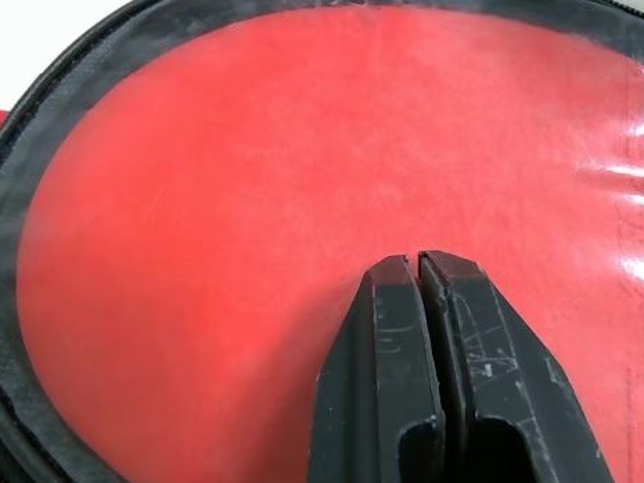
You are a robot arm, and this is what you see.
Please compute the straight-line distance between the paddle at x=331, y=252 and the spot at x=626, y=436.
A: 4cm
B: 2cm
C: 6cm
C
Depth check: which is nearer the camera, the spot at x=54, y=89 or the spot at x=626, y=436?
A: the spot at x=626, y=436
B: the spot at x=54, y=89
A
Give me the depth of the paddle at x=331, y=252.
A: 67cm
B: 11cm
C: 37cm
D: 20cm
B
does the camera sit more than 16cm from the spot at x=341, y=229
A: Yes
B: No
B
From this vantage point, how far off is the spot at x=243, y=367?
A: 10cm
B: 7cm
A
Depth of the spot at x=607, y=31 minus depth of the spot at x=520, y=342?
A: 8cm
B: 13cm
C: 21cm
D: 34cm
A
Work out how far the spot at x=520, y=342 is from the spot at x=600, y=324.
A: 5cm
B: 2cm
A
Camera distance of the spot at x=600, y=324?
A: 19cm
B: 10cm
B
